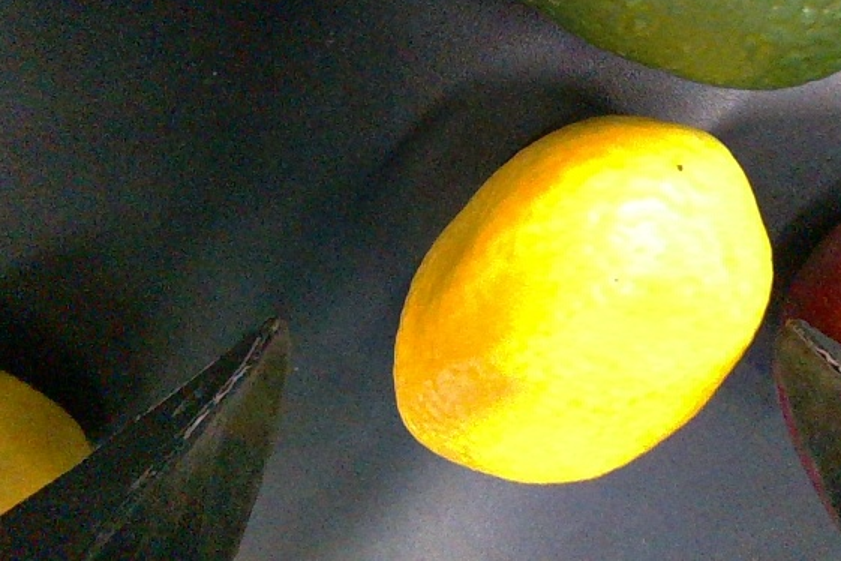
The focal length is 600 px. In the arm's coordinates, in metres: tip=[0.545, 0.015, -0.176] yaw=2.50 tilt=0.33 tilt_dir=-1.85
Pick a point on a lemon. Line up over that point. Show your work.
Lemon: pixel (585, 299)
Where the gripper would land: (526, 342)
Error right in the picture ≈ 0.009 m
Error up in the picture ≈ 0.009 m
Picture right, in the arm's axes = (cos(yaw), sin(yaw)) = (cos(2.50), sin(2.50)) = (-0.801, 0.598)
Picture up, in the arm's axes = (-sin(yaw), cos(yaw)) = (-0.598, -0.801)
Move = error right × picture right + error up × picture up = 0.009 × (-0.801, 0.598) + 0.009 × (-0.598, -0.801) = (-0.013, -0.002) m
Goal = tip + move = (0.545, 0.015) + (-0.013, -0.002) = (0.532, 0.013) m
Length of the move = √((-0.013)² + (-0.002)²) = 0.013 m
Lined up before moving (within 0.02 m)? 0.013 < 0.02, so yes
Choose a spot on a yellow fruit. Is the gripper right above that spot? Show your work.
Yellow fruit: pixel (30, 441)
Where the gripper would land: (526, 342)
Error right in the picture ≈ -0.115 m
Error up in the picture ≈ -0.042 m
Picture right, in the arm's axes = (cos(yaw), sin(yaw)) = (cos(2.50), sin(2.50)) = (-0.801, 0.598)
Picture up, in the arm's axes = (-sin(yaw), cos(yaw)) = (-0.598, -0.801)
Move = error right × picture right + error up × picture up = -0.115 × (-0.801, 0.598) + (-0.042) × (-0.598, -0.801) = (0.117, -0.035) m
Goal = tip + move = (0.545, 0.015) + (0.117, -0.035) = (0.662, -0.020) m
Length of the move = √(0.117² + (-0.035)²) = 0.122 m
Lined up (within 0.02 m)? 0.122 ≥ 0.02, so no
